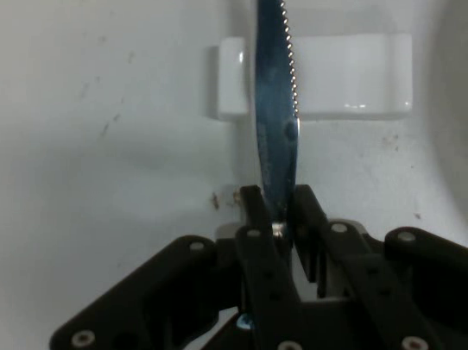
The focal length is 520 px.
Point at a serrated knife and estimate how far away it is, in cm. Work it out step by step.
Location: (273, 122)
Opposite edges: (254, 86), (294, 84)
Apparent size = √((294 - 254)² + (86 - 84)²) = 40 px
Real size ≈ 1.4 cm
Depth = focal length · real size / apparent size = 520 · 1.4 / 40 = 18.2 cm
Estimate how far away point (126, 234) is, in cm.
22.2
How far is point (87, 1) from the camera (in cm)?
22.9
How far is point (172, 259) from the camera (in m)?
0.137
